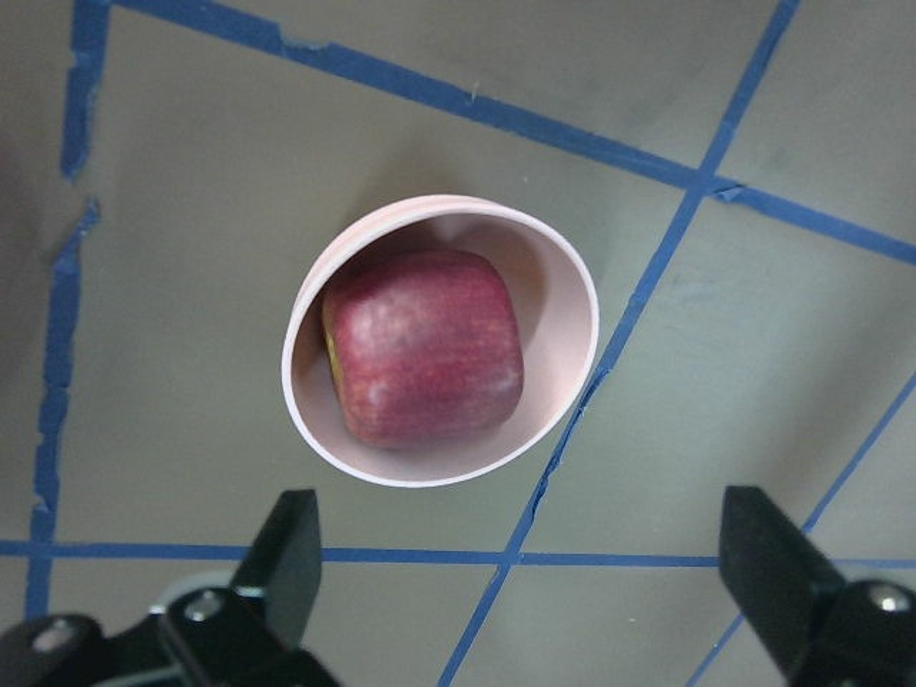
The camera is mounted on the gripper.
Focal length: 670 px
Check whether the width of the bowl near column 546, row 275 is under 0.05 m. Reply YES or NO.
NO
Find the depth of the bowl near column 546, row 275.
The distance from the camera to the bowl near column 546, row 275 is 26.8 cm.
